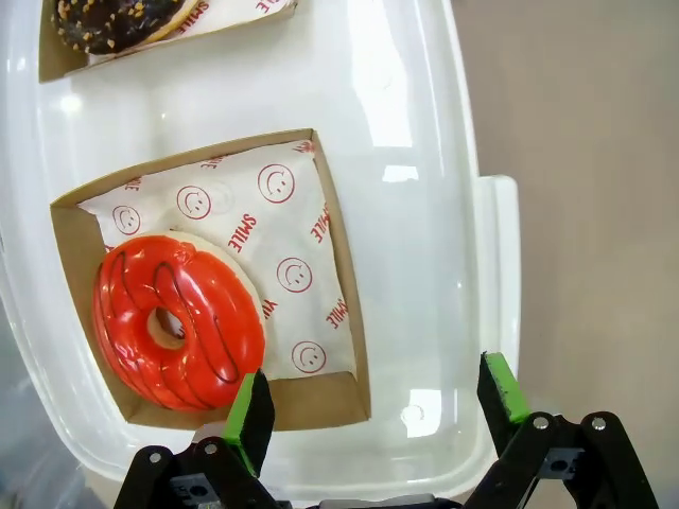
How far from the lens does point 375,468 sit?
19.7 cm

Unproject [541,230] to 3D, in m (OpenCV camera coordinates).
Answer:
(0.102, -0.015, 0.176)

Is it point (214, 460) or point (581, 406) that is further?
point (581, 406)

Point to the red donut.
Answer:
(175,318)

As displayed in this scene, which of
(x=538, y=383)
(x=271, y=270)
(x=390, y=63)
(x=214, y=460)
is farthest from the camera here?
(x=538, y=383)

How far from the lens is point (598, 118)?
0.159 meters

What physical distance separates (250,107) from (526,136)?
5.16 inches

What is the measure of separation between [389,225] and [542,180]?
0.268 feet

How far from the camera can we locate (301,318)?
183 millimetres

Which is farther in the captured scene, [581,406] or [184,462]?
[581,406]

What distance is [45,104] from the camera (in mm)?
170

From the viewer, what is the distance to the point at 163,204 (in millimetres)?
172

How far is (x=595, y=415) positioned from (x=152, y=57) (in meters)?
0.232

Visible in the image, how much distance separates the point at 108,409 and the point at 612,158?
0.352 meters

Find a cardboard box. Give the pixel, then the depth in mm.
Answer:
[333,318], 181 mm

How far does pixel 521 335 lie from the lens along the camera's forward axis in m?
0.191

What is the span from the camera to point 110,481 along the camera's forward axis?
0.250 meters

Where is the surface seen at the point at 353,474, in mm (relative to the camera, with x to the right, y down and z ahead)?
(9, 124, 198)

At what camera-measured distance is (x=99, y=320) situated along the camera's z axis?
164 millimetres
